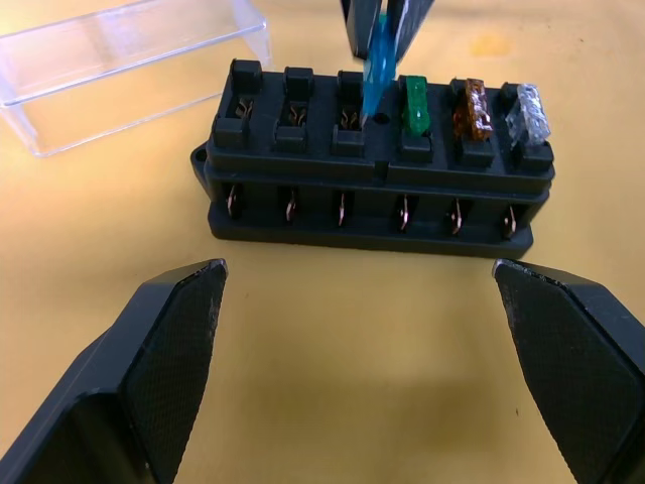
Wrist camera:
between the spot at pixel (x=336, y=411) and the spot at pixel (x=174, y=194) which is further from camera The spot at pixel (x=174, y=194)
For this image, determine the depth of the spot at pixel (x=446, y=424). Report lengths in m. 0.092m
Guess how far the spot at pixel (x=406, y=375) is from the lens. Report lengths in m. 0.101m
is the spot at pixel (x=553, y=353) closer than 0.044m to the camera
Reply YES or NO. NO
How far is the spot at pixel (x=500, y=174) from me, looking through this camera, in m? 0.102m
